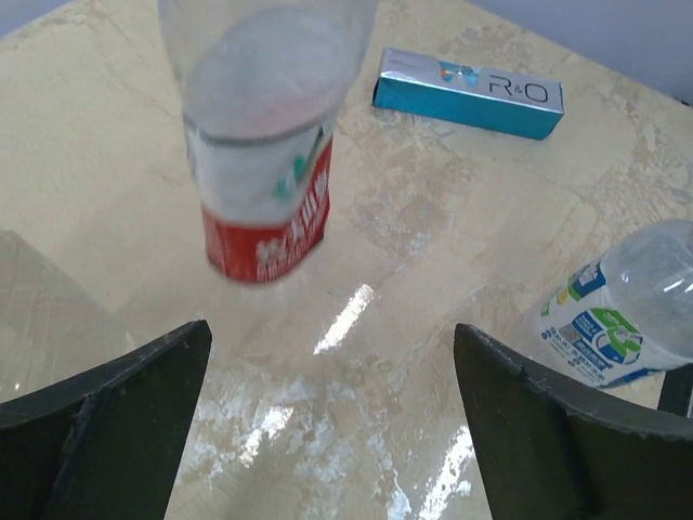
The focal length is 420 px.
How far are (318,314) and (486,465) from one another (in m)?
0.226

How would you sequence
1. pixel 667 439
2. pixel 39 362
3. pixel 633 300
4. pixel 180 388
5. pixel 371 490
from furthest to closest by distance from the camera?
pixel 371 490 → pixel 633 300 → pixel 39 362 → pixel 180 388 → pixel 667 439

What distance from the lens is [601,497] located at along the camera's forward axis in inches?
2.54

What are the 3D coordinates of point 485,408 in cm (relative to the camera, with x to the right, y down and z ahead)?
(3.6, 3.9, 11.3)

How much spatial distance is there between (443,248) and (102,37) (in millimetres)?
424

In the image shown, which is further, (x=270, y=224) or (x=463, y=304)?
(x=463, y=304)

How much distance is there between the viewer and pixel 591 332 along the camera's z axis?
22.5 centimetres

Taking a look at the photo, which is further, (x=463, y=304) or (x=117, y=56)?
(x=117, y=56)

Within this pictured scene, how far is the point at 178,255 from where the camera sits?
0.339 m

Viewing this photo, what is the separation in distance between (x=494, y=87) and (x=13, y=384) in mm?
435

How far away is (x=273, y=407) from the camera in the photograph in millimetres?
293

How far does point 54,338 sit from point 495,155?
0.398 metres

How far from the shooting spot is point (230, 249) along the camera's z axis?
189 mm

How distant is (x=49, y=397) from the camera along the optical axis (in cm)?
7.9

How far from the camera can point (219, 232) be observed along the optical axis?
0.180m

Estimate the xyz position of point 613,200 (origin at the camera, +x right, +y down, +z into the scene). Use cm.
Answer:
(26.1, -6.3, 41.9)

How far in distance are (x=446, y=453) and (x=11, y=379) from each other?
253mm

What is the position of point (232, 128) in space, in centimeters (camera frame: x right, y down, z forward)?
(-4.1, -4.6, 14.2)

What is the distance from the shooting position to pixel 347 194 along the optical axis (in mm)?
386

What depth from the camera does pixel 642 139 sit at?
468 millimetres

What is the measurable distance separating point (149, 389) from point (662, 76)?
680 mm

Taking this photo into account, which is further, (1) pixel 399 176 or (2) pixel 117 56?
(2) pixel 117 56

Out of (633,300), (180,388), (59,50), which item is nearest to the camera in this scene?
(180,388)
